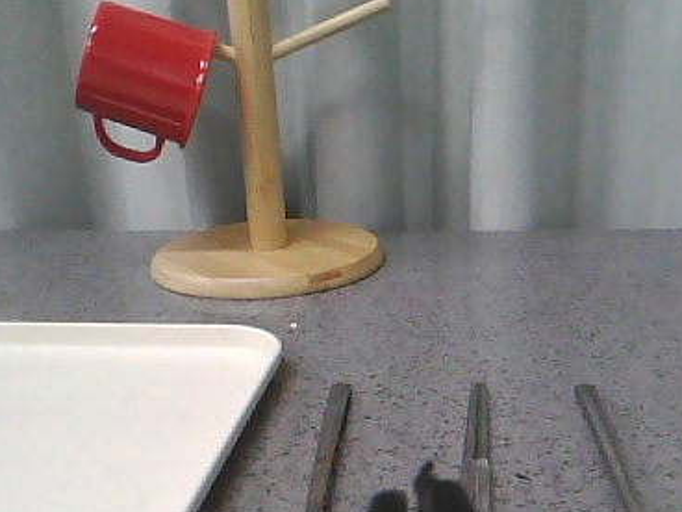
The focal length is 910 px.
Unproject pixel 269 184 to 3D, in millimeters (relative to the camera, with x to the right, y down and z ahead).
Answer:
(-45, -45, 587)

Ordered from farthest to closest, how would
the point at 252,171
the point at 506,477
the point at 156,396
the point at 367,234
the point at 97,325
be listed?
the point at 367,234, the point at 252,171, the point at 97,325, the point at 156,396, the point at 506,477

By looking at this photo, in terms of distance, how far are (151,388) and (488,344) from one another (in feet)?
0.55

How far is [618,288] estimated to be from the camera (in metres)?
0.53

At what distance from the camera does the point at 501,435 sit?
0.36 m

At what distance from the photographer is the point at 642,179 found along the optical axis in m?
0.65

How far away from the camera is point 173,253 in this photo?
60.1cm

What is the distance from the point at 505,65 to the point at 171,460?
385 millimetres

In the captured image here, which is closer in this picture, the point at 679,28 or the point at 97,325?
the point at 97,325

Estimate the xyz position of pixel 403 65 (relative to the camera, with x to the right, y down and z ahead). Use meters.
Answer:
(0.044, -0.134, 0.655)

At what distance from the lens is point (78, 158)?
28.50 inches

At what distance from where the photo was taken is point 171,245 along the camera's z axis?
0.62m

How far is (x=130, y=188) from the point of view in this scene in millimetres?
714

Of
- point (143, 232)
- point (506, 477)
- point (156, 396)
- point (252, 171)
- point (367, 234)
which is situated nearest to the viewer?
point (506, 477)

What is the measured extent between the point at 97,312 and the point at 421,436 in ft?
0.78

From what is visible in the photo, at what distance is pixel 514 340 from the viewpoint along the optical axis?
1.516ft

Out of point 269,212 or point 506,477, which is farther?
point 269,212

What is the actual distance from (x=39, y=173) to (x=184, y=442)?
41.5 cm

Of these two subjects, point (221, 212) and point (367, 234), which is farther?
point (221, 212)

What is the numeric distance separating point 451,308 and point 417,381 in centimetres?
9.9

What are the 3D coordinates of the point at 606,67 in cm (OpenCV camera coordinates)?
(18.5, -13.0, 63.2)

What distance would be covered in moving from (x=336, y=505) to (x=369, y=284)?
0.25m

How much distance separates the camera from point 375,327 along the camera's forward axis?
1.603ft
